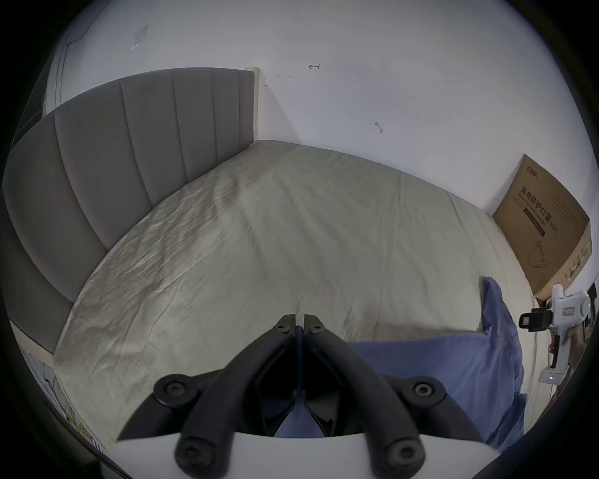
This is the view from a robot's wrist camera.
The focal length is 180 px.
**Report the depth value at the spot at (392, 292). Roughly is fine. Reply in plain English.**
Its depth is about 10 in.

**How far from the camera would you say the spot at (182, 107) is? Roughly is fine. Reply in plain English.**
Its depth is about 13 in.

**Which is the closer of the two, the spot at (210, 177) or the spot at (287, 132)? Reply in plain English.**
The spot at (210, 177) is in front.

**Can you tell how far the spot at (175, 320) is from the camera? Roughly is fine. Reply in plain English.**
The depth is 8 in.

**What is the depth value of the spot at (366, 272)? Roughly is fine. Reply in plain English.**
I'd estimate 11 in.

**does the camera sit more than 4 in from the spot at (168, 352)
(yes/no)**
Yes

